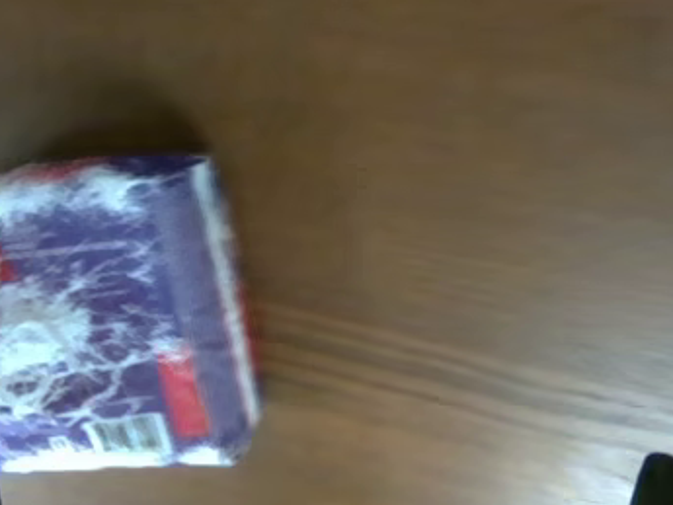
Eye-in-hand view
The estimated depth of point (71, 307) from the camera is 23 cm.
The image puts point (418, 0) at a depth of 23 cm.
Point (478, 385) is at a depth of 27 cm.
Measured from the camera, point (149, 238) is 22 cm away.
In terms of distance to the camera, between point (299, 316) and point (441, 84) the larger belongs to point (299, 316).
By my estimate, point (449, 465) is 29 cm from the camera.
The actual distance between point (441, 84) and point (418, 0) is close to 3 cm.
